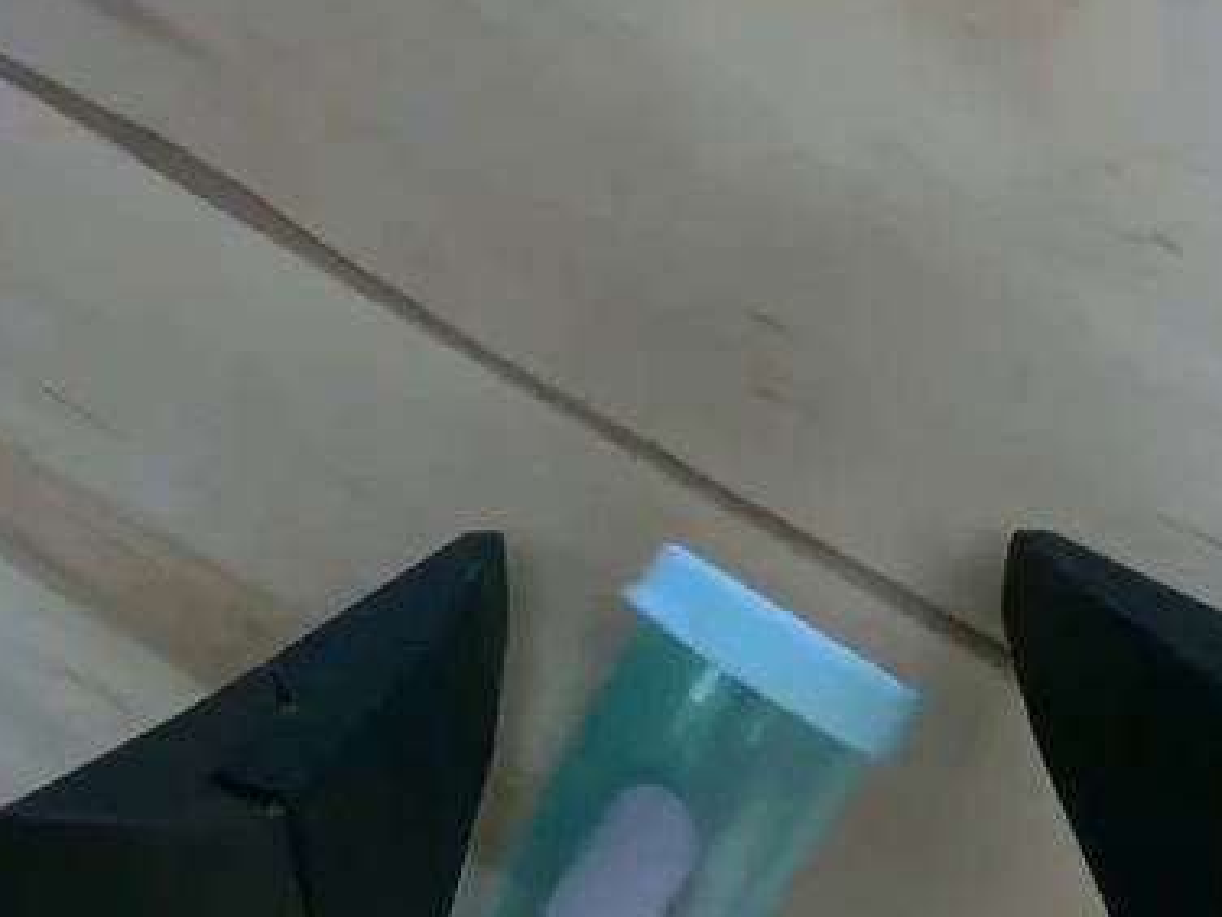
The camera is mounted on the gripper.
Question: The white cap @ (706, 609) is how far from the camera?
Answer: 11.4 cm

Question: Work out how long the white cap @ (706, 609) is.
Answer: 3.2 cm

